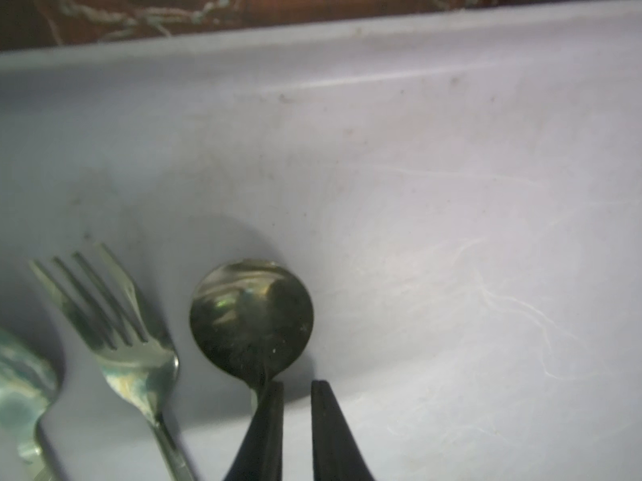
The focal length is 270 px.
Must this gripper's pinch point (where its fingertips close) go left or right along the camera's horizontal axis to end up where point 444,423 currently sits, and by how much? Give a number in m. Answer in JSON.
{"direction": "right", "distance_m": 0.061}

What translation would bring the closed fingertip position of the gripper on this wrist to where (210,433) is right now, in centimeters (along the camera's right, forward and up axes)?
(-3.2, 0.1, -1.7)

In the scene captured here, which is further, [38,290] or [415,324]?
[415,324]

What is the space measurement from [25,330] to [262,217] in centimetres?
7.7

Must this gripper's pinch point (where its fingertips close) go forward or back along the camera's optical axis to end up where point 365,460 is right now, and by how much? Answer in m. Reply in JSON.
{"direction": "forward", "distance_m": 0.022}

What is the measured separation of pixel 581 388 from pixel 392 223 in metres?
0.12

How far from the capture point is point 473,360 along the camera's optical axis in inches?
4.49

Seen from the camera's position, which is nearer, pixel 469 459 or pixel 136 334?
pixel 136 334

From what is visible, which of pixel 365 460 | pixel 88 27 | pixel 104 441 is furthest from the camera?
pixel 365 460

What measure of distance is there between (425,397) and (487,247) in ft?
0.20

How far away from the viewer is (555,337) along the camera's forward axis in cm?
12.0

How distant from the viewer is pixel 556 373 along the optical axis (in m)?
0.13

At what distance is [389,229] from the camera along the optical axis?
90mm

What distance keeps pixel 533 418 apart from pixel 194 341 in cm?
15.2

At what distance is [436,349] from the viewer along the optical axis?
108 millimetres

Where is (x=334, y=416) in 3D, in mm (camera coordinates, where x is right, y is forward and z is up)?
(3, 75, -45)

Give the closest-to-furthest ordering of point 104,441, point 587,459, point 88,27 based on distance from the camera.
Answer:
point 88,27 < point 104,441 < point 587,459

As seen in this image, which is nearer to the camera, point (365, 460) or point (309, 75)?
point (309, 75)

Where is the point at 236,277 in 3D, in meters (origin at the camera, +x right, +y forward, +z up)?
(-0.026, 0.080, -0.011)

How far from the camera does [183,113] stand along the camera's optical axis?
6.7cm

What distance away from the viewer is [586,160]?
0.10m

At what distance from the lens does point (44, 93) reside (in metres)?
0.06

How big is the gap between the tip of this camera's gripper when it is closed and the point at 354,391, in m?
0.02

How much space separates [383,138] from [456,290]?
0.06 meters

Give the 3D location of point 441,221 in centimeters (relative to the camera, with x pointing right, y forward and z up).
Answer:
(3.9, 9.3, 0.6)

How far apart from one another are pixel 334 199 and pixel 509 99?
6.0 centimetres

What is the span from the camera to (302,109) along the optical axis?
0.07 meters
